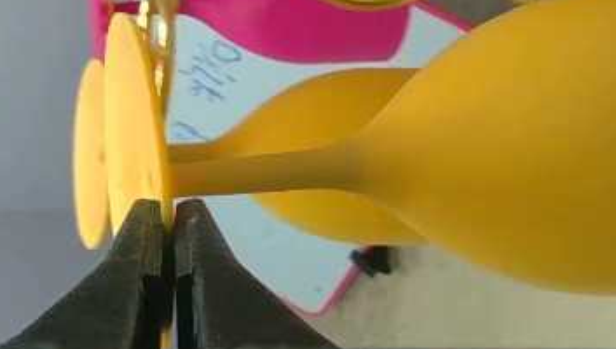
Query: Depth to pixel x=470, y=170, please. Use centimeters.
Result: 16.3
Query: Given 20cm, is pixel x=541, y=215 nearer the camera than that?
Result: Yep
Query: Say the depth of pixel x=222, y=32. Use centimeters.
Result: 41.8
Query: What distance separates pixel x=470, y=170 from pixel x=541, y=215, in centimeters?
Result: 1.7
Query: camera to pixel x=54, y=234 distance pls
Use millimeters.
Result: 1060
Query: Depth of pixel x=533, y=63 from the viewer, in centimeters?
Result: 16.6
